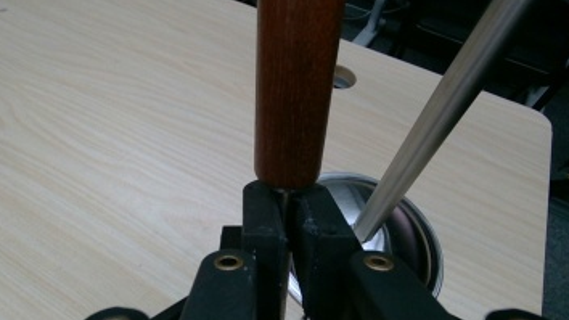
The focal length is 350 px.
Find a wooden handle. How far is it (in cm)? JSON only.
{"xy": [298, 16], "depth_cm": 7.1}
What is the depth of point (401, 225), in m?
0.302
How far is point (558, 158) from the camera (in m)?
1.282
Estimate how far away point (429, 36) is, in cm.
96.4
